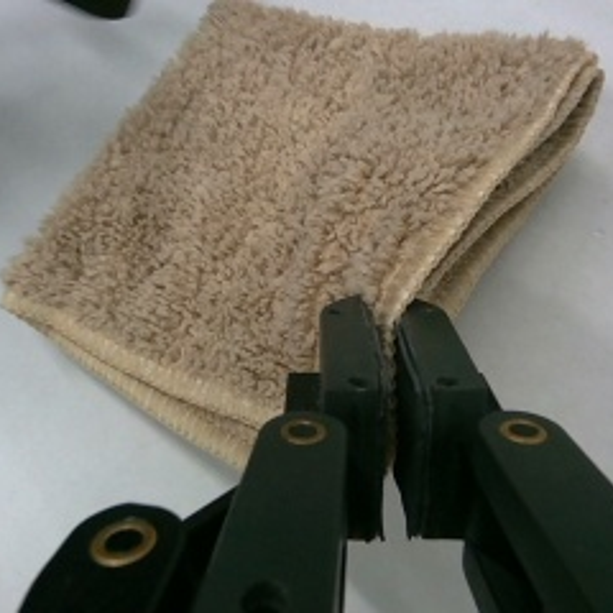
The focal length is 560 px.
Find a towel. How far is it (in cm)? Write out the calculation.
Location: (330, 159)
Endpoints: (143, 406), (427, 35)
Apparent span = √((427 − 143)² + (406 − 35)²) = 467 px
True span ≈ 13.1 cm
Distance = focal length × true span ÷ apparent span = 560 × 13.1 ÷ 467 = 15.7 cm
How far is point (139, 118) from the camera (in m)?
0.186
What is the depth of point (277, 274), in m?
0.137
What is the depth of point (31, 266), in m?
0.175
